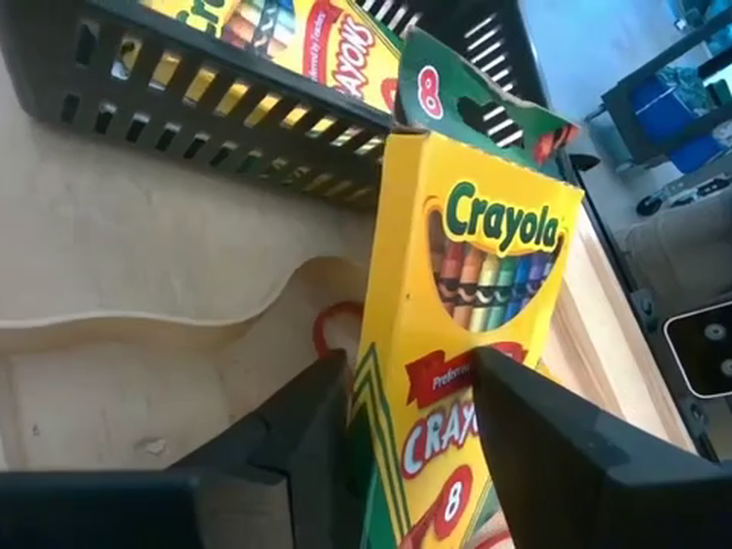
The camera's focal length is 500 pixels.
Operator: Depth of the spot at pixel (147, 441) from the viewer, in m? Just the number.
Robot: 0.105
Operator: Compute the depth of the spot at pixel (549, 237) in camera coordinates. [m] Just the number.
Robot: 0.112
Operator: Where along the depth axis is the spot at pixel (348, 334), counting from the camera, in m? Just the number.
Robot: 0.146
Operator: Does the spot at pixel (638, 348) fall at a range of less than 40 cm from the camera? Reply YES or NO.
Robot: YES.
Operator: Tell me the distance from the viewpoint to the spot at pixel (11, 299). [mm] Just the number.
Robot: 100
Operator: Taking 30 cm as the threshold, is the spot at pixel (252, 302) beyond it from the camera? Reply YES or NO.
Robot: NO.
